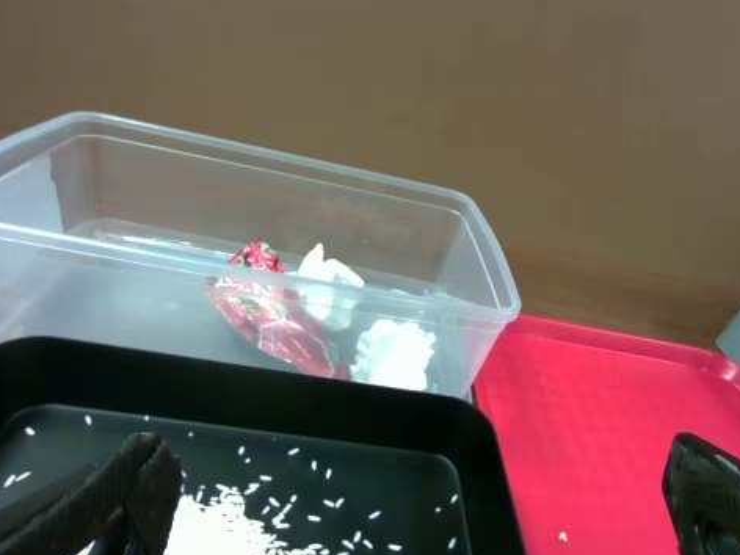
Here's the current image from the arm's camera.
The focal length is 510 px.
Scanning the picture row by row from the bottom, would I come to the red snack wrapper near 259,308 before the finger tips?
no
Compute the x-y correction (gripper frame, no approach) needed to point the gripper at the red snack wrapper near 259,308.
left by 0.085 m and down by 0.058 m
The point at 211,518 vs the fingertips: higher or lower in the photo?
lower
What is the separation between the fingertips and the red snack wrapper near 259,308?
~0.192 m
